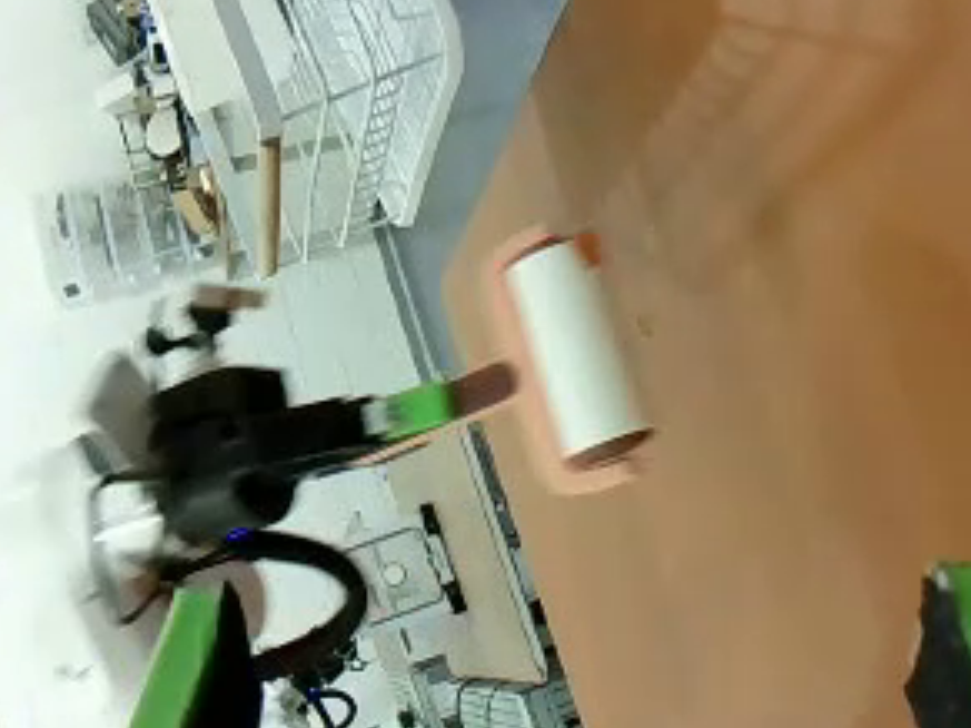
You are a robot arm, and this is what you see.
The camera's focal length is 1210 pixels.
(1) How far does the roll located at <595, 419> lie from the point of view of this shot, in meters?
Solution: ~0.591 meters
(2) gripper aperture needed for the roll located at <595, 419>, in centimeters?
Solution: ~4.4 centimeters
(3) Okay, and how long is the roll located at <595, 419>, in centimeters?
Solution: ~11.3 centimeters
